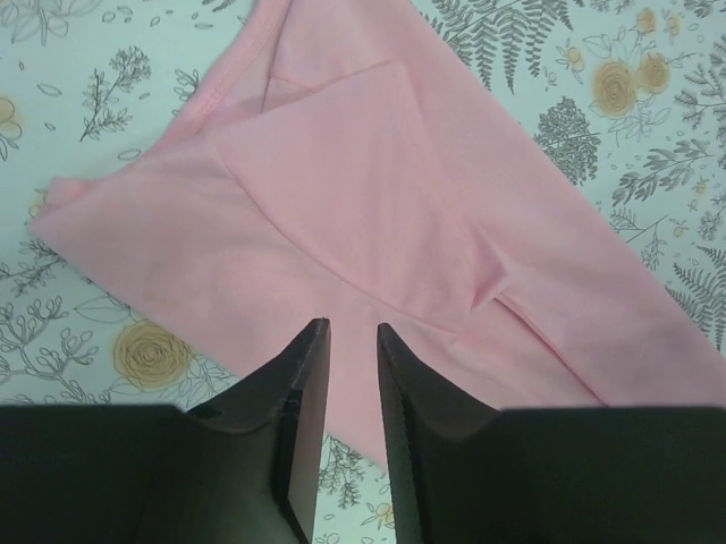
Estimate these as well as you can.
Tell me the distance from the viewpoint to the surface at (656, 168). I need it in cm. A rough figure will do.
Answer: approximately 34 centimeters
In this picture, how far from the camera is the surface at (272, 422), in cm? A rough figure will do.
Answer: approximately 7 centimeters
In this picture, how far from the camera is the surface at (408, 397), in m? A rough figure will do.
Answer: approximately 0.08 meters
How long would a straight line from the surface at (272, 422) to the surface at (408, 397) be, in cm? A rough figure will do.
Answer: approximately 3 centimeters
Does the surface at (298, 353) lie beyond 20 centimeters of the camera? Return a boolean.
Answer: false
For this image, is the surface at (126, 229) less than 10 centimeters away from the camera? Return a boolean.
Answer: false
